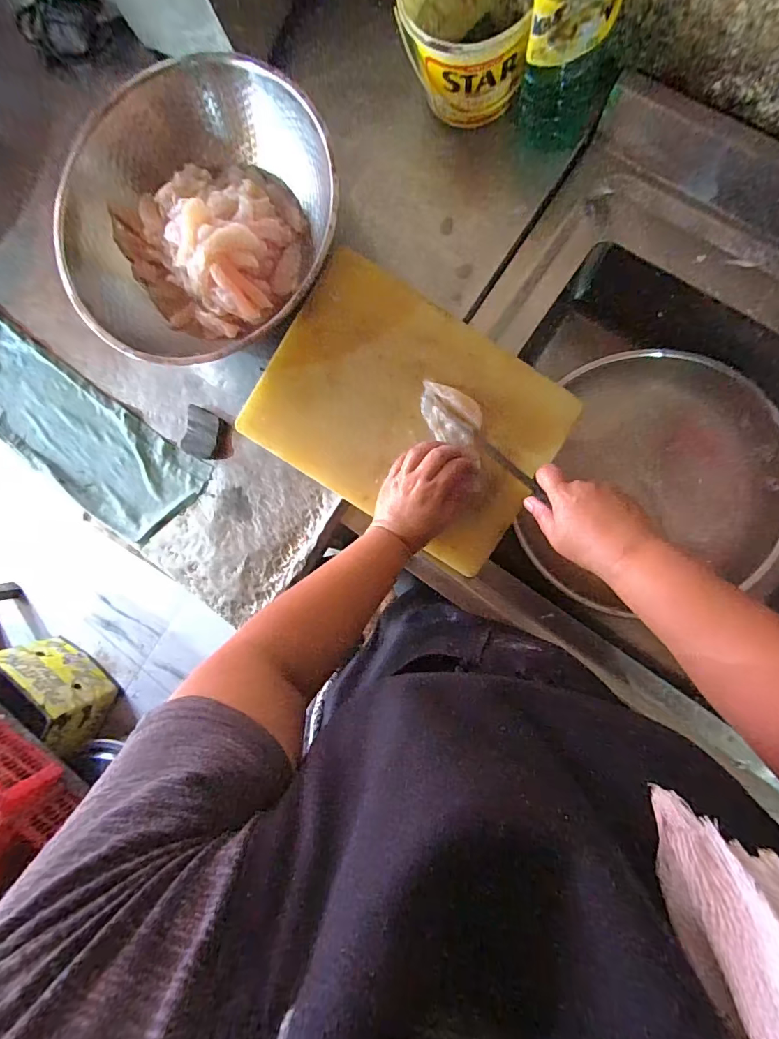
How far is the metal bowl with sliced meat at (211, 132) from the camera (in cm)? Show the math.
Opposite edges: (200, 53), (198, 364)
Real size ≈ 39.1 cm
Size in pixels = √((200 − 198)² + (364 − 53)²) = 311 px
Focal length ≈ 450 px
Depth = focal length × real size ÷ size in pixels = 450 × 39.1 ÷ 311 = 56.6 cm
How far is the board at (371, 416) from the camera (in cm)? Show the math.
Opposite edges: (283, 338), (525, 493)
Real size ≈ 35.8 cm
Size in pixels = √((525 − 283)² + (493 − 338)²) = 287 px
Depth = focal length × real size ÷ size in pixels = 450 × 35.8 ÷ 287 = 56.1 cm
